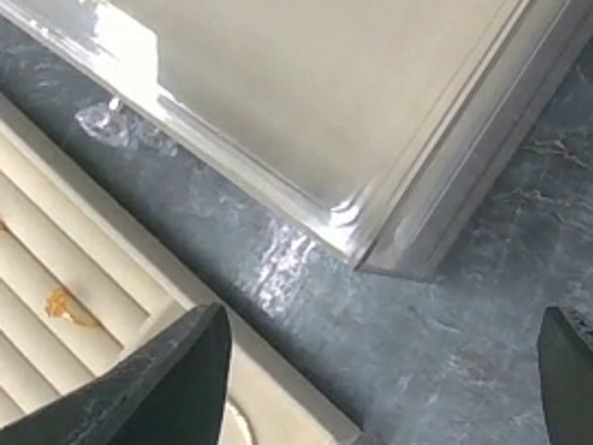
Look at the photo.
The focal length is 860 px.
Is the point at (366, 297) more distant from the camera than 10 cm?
Yes.
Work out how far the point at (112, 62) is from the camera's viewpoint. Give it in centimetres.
Roughly 29.1 cm.
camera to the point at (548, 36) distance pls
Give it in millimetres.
Roughly 232 mm.
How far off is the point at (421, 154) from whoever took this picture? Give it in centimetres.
Roughly 22.1 cm.
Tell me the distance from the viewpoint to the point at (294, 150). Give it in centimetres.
Roughly 27.6 cm.
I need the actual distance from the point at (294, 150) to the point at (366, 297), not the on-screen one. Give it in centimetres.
Roughly 7.1 cm.
